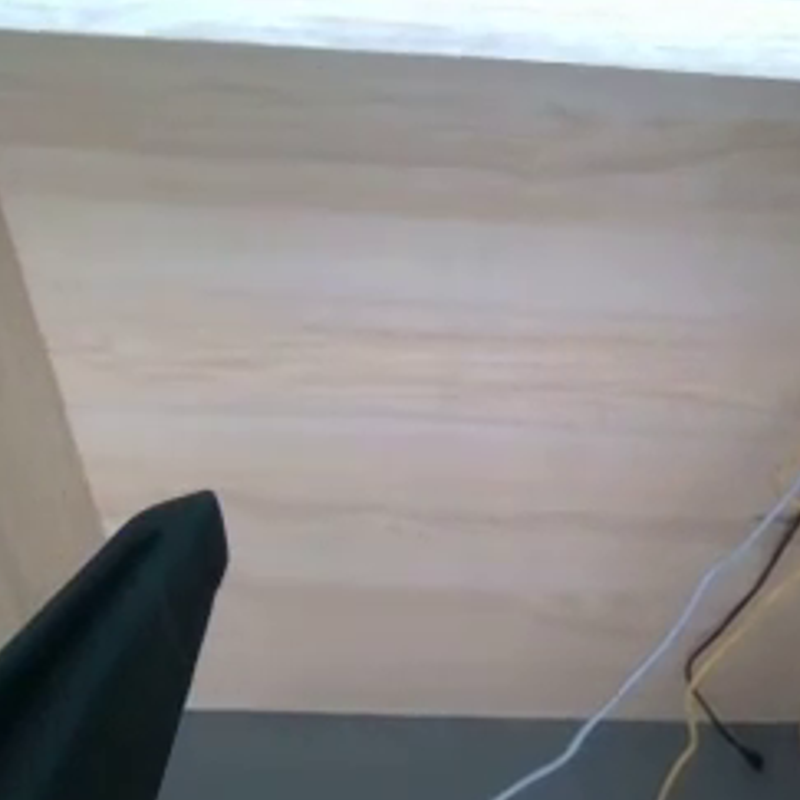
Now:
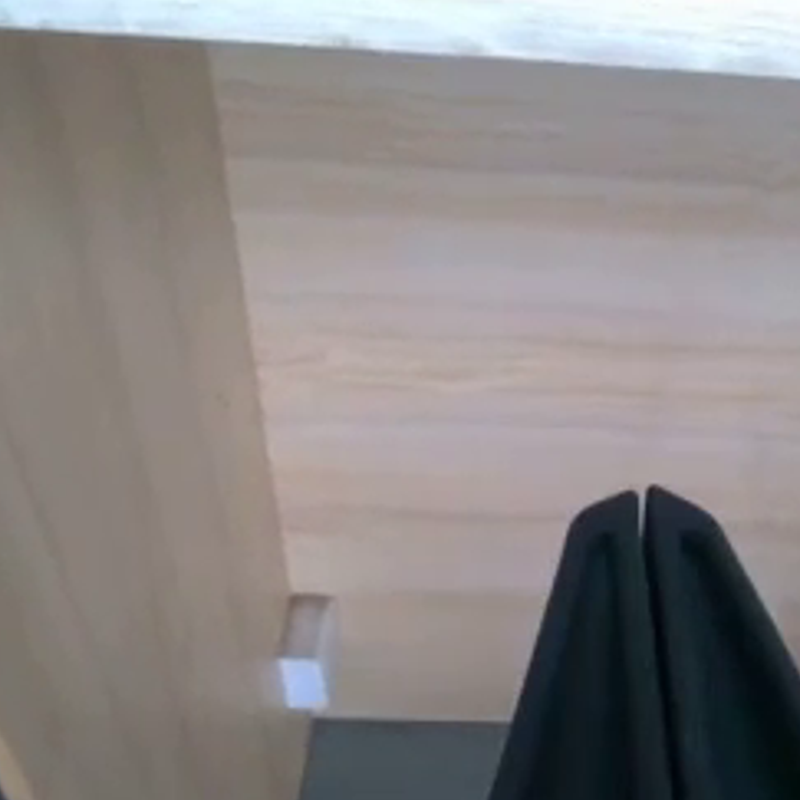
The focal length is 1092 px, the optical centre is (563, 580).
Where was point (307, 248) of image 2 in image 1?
[78, 235]
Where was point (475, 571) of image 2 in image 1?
[301, 557]
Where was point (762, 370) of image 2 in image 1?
[550, 358]
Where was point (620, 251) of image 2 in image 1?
[387, 239]
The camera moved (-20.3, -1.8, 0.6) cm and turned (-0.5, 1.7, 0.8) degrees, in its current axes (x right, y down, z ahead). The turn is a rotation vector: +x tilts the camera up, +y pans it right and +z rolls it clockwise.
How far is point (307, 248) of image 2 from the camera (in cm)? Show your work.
Match in image 1: (78, 235)
Lens distortion: small
Corrected for the turn = (78, 235) rotated by (0.5, -1.7, -0.8) degrees = (32, 227)
Disparity in x = 32 - 307 = -275 px
Pixels from centre = 32 - 563 = -531 px
Depth = (focal length * move right - pixels from centre * move ahead) / disparity = (1092 * (-20.3) - (-531) * 0.6) / (-275) = (-22167.6 - (-318.6)) / (-275) = -21849 / (-275) = 79.5 cm
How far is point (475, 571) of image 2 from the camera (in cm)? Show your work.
Match in image 1: (301, 557)
Lens distortion: small
Corrected for the turn = (301, 557) rotated by (0.5, -1.7, -0.8) degrees = (266, 551)
Disparity in x = 266 - 475 = -209 px
Pixels from centre = 266 - 563 = -297 px
Depth = (focal length * move right - pixels from centre * move ahead) / disparity = (1092 * (-20.3) - (-297) * 0.6) / (-209) = (-22167.6 - (-178.2)) / (-209) = -21989.4 / (-209) = 105.2 cm
